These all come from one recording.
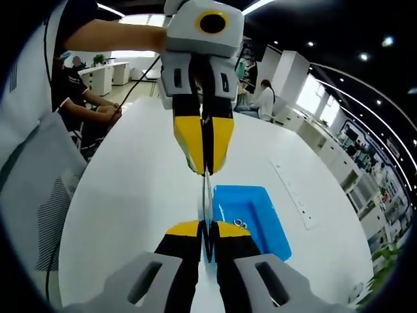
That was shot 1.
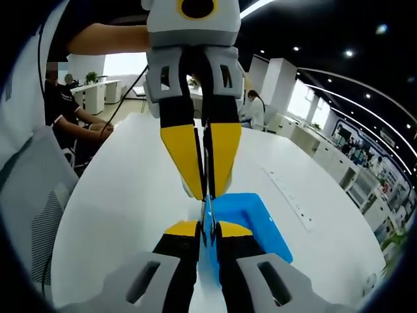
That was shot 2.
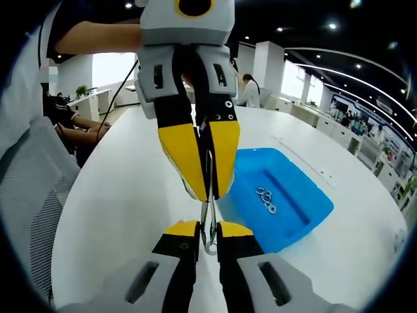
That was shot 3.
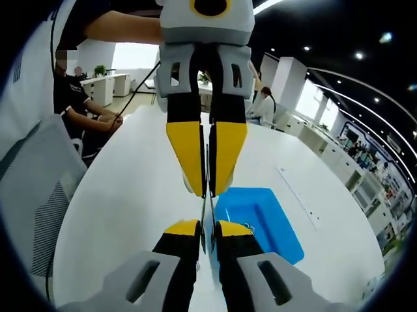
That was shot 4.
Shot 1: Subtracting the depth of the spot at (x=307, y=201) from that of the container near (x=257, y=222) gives -4.0 in.
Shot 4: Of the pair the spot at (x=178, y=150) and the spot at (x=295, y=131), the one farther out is the spot at (x=295, y=131).
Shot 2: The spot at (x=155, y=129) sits 21.0 in from the camera.
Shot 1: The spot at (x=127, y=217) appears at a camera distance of 7.8 in.
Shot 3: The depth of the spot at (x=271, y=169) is 10.2 in.
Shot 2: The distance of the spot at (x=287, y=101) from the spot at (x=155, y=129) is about 175.4 in.
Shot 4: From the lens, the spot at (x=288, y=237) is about 7.3 in away.
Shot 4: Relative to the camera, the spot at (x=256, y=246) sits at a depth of 2.6 in.
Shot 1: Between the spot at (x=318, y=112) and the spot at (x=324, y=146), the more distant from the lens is the spot at (x=318, y=112).
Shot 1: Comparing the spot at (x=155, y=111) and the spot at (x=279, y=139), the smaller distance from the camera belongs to the spot at (x=155, y=111).
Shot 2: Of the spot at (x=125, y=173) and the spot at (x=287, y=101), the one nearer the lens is the spot at (x=125, y=173).
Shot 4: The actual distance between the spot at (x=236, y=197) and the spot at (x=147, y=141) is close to 12.1 in.
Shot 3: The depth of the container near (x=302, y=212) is 7.0 in.
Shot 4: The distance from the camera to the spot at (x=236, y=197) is 10.1 in.
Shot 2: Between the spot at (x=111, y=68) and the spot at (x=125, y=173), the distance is 192.4 in.
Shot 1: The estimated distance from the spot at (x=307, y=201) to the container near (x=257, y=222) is 9.7 in.
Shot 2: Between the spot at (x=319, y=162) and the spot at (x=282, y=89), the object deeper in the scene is the spot at (x=282, y=89).
